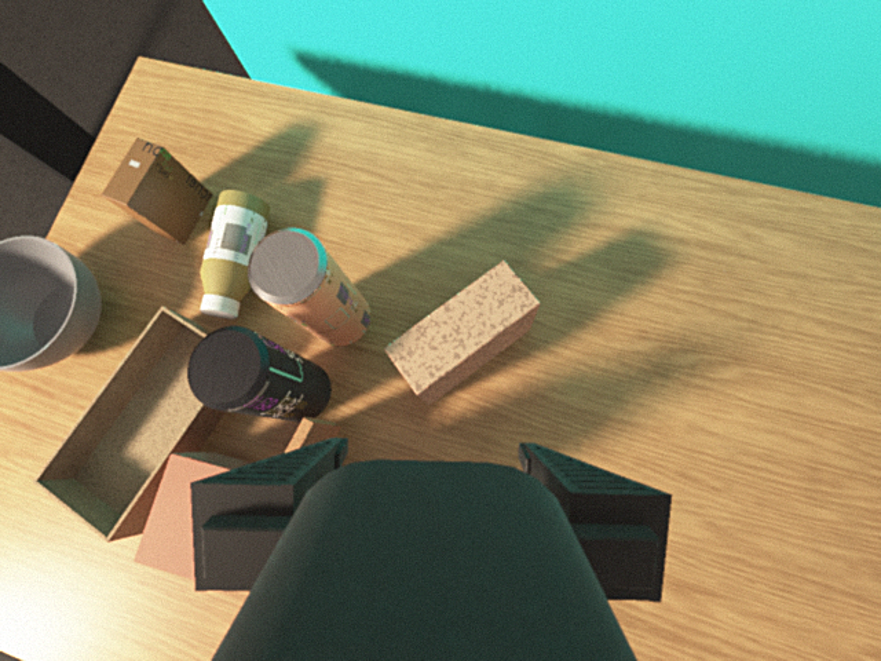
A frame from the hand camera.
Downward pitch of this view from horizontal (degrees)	75
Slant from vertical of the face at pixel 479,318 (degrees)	90
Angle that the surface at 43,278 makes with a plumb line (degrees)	43
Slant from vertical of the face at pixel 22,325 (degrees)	48
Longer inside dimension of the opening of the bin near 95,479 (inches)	6
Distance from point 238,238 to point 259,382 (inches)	7
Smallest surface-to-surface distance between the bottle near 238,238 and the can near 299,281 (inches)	2
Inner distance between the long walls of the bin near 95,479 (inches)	3
